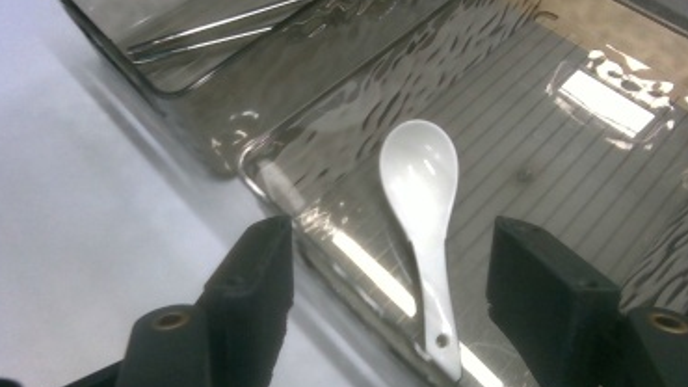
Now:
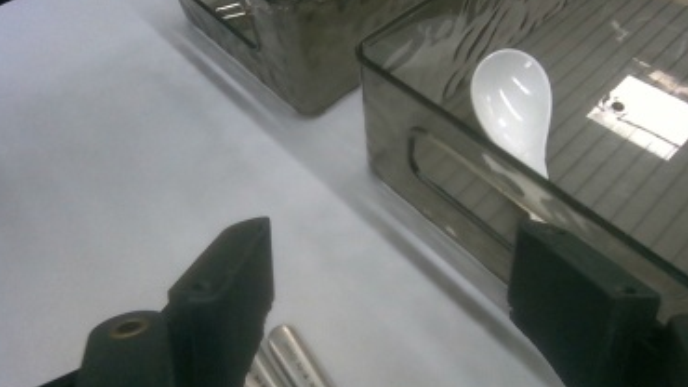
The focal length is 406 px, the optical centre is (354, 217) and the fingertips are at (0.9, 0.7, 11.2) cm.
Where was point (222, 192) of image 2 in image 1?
[131, 264]
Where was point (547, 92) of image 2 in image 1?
[454, 163]
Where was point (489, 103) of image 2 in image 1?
[397, 176]
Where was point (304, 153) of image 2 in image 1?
[215, 220]
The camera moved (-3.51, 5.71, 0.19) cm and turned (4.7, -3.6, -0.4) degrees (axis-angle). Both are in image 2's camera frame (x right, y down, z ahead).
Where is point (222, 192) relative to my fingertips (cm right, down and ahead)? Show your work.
In image 1: (131, 264)
Lens distortion: small
With the camera's turn undone = (131, 264) rotated by (-4.7, 3.6, 0.4) degrees = (160, 295)
Parallax in y = 295 - 192 = 103 px
Pixels from centre = 295 - 217 = 78 px
Depth = (focal length * move down - pixels from centre * move ahead) / parallax = (406 * 5.71 - 78 * 0.19) / 103 = (2318.26 - 14.82) / 103 = 2303.44 / 103 = 22.4 cm
Right of the camera = (x - centre x) * depth / focal length = (222 - 354) * 22.4 / 406 = -7.3 cm
Down from the camera = (y - centre y) * depth / focal length = (192 - 217) * 22.4 / 406 = -1.4 cm
Offset = (right, down, depth) - fingertips = (-7.3, -1.4, 22.4) - (0.9, 0.7, 11.2) = (-8.2, -2.1, 11.2) cm
Between the fingers? no
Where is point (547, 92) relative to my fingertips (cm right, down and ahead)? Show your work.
In image 1: (454, 163)
Lens distortion: small
With the camera's turn undone = (454, 163) rotated by (-4.7, 3.6, 0.4) degrees = (481, 197)
Parallax in y = 197 - 92 = 105 px
Pixels from centre = 197 - 217 = -20 px
Depth = (focal length * move down - pixels from centre * move ahead) / parallax = (406 * 5.71 - (-20) * 0.19) / 105 = (2318.26 - (-3.8)) / 105 = 2322.06 / 105 = 22.1 cm
Right of the camera = (x - centre x) * depth / focal length = (547 - 354) * 22.1 / 406 = 10.5 cm
Down from the camera = (y - centre y) * depth / focal length = (92 - 217) * 22.1 / 406 = -6.8 cm
Offset = (right, down, depth) - fingertips = (10.5, -6.8, 22.1) - (0.9, 0.7, 11.2) = (9.6, -7.5, 10.9) cm
Between the fingers? no
